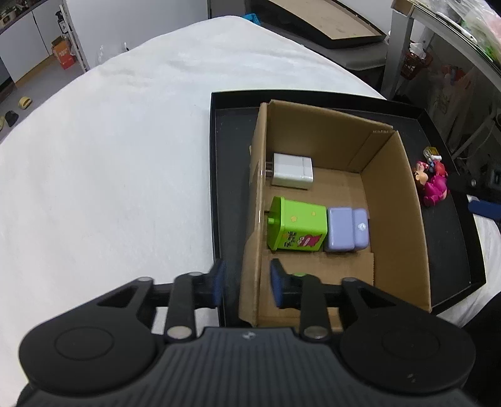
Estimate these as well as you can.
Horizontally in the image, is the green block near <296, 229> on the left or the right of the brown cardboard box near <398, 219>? left
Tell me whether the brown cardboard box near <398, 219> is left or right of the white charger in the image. right
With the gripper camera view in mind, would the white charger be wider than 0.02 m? yes
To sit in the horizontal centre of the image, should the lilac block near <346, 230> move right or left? left
